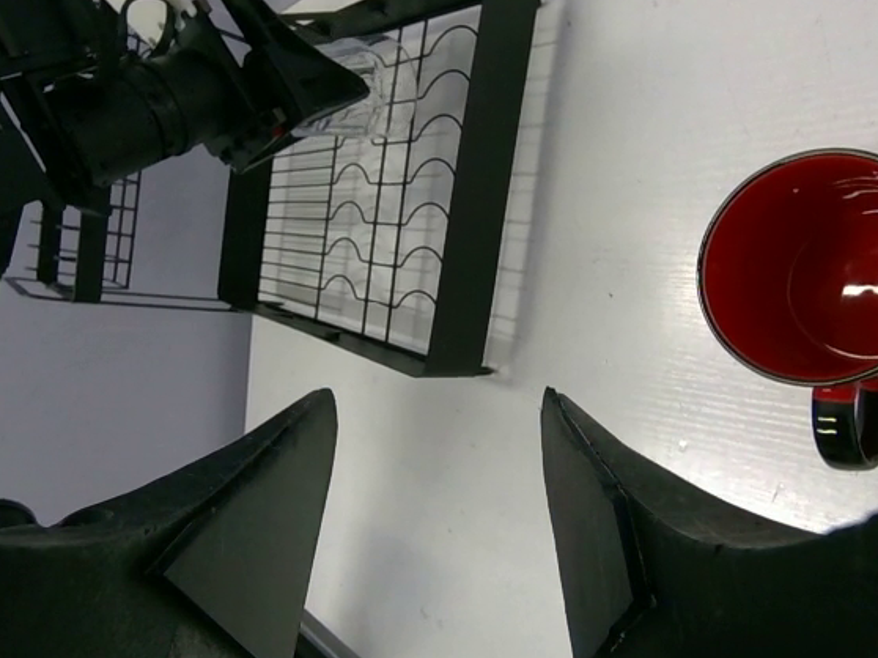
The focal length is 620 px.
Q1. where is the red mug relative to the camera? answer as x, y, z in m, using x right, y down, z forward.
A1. (0.175, -0.032, 0.292)

